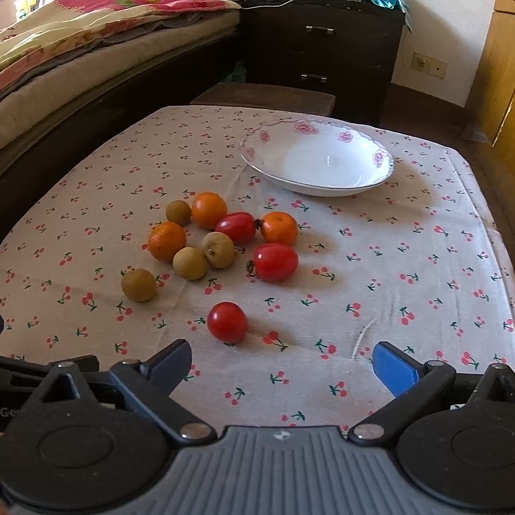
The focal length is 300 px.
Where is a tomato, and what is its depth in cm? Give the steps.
Pixel: (227, 322)
Endpoints: (209, 313), (247, 331)
Size in the image = √((247 − 209)² + (331 − 313)²) = 42 px
True size ≈ 2.9 cm
Depth = focal length × true size / size in the image = 300 × 2.9 / 42 = 20.7 cm
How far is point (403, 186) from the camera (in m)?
0.347
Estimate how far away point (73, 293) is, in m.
0.217
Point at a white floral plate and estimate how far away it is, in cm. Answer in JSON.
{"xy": [319, 158], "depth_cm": 36.4}
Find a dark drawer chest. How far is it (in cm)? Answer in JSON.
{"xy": [337, 47], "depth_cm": 79.1}
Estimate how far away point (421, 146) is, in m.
0.429
